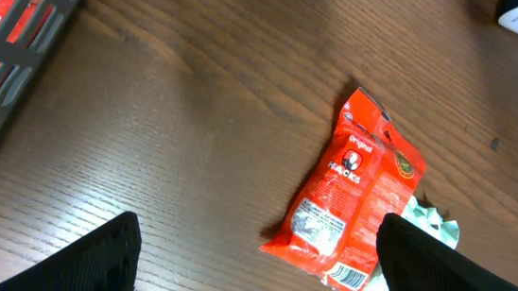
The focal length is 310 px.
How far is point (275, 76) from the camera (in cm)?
27.4
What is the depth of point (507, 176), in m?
0.355
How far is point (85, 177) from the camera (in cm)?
23.6
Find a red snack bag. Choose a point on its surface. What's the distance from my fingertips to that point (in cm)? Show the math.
Where the fingertips would meet: at (253, 230), depth ~ 9.5 cm
Red snack bag: at (369, 173), depth ~ 26.4 cm
Forward = object depth - fingertip depth = 26.4 - 9.5 = 16.9 cm
Right of the fingertips ~ 9.8 cm
Down from the fingertips ~ 1.1 cm
Straight-line distance = sqrt(forward**2 + right**2 + down**2) = sqrt(16.9**2 + 9.8**2 + 1.1**2) = 19.6 cm
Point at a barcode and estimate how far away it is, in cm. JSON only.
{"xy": [345, 275], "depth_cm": 26.9}
